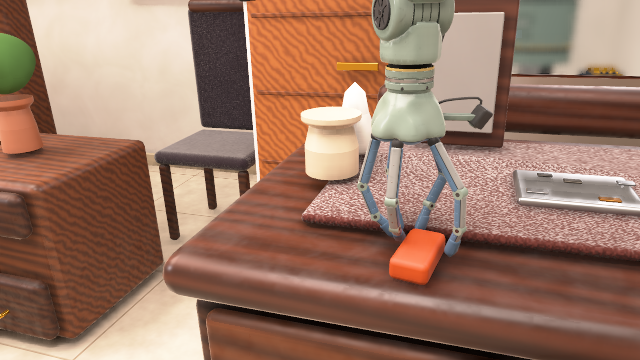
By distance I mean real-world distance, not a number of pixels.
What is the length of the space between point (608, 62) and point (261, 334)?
1050 millimetres

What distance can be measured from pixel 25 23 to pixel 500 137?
2.235 metres

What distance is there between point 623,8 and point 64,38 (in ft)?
12.261

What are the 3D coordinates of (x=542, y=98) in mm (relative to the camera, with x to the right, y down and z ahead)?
(564, -207, 1197)

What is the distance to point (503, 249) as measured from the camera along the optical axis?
0.658 meters

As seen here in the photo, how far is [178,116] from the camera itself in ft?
11.676

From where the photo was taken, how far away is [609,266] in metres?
0.610

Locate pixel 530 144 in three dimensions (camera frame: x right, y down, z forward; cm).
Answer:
(46.2, -7.8, 103.7)

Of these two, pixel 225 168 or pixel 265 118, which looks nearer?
pixel 265 118

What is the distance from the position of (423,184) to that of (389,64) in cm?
31.7

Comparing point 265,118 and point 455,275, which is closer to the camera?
point 455,275

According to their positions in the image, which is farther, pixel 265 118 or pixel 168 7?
pixel 168 7

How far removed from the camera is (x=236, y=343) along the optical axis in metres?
0.664

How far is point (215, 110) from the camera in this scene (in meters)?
2.664

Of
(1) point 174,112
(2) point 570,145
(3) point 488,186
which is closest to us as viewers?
(3) point 488,186

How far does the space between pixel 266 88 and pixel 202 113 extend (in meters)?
0.885

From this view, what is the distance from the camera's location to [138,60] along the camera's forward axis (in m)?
3.494

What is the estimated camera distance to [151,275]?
7.223 ft

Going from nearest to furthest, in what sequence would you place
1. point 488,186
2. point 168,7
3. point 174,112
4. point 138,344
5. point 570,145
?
1. point 488,186
2. point 570,145
3. point 138,344
4. point 168,7
5. point 174,112

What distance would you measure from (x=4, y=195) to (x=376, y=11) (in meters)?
1.476

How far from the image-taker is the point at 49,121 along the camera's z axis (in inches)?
93.79

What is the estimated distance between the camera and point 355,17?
5.677ft

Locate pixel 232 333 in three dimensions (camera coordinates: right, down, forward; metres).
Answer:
(-0.122, 0.214, 0.660)
